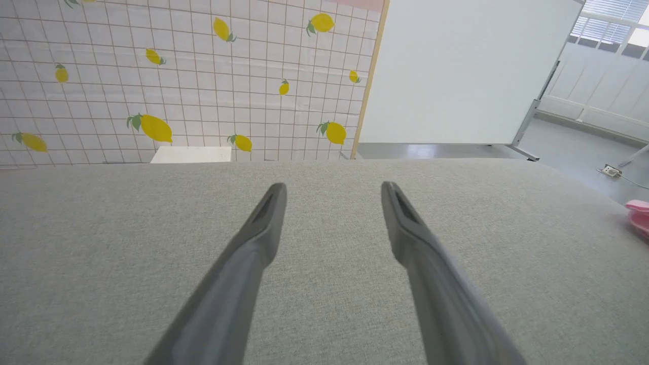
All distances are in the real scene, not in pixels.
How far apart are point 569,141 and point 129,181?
2.99 meters

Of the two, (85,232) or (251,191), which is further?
(251,191)

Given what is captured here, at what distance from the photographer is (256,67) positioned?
75.1 centimetres

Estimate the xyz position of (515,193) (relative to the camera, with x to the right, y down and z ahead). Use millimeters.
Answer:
(319, 34, 403)

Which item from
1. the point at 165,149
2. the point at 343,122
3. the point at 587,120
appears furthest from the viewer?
the point at 587,120

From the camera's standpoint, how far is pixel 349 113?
91.6 centimetres

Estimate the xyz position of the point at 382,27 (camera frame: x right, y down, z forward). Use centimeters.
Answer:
(18.9, -46.9, 78.8)

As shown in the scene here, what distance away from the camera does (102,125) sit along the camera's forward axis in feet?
2.35

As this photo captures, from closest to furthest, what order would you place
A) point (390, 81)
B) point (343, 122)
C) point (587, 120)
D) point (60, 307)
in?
point (60, 307) → point (343, 122) → point (390, 81) → point (587, 120)

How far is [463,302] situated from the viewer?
0.06 meters

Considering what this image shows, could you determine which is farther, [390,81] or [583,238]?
[390,81]

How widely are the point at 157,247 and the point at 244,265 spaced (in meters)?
0.20

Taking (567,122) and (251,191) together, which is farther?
(567,122)

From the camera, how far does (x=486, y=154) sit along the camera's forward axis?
149.7cm

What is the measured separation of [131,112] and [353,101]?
70.6 centimetres

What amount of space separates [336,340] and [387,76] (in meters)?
1.07

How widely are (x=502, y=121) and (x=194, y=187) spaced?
1.64 m

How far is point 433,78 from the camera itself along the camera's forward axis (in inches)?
44.31

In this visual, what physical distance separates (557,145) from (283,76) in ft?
7.67

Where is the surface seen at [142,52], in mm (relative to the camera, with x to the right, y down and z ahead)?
(-485, -324, 651)

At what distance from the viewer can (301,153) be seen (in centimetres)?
95.3

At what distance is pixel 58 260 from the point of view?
0.639 ft

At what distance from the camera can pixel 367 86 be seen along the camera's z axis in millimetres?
876
